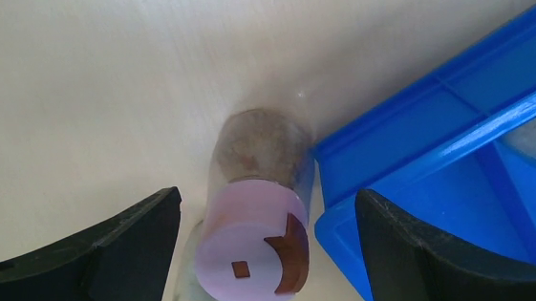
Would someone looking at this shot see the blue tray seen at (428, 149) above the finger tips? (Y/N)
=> Y.
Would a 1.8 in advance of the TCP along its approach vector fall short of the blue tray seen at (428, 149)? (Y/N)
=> N.
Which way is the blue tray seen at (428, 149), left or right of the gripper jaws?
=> Right.
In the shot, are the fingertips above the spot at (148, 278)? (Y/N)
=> Y.
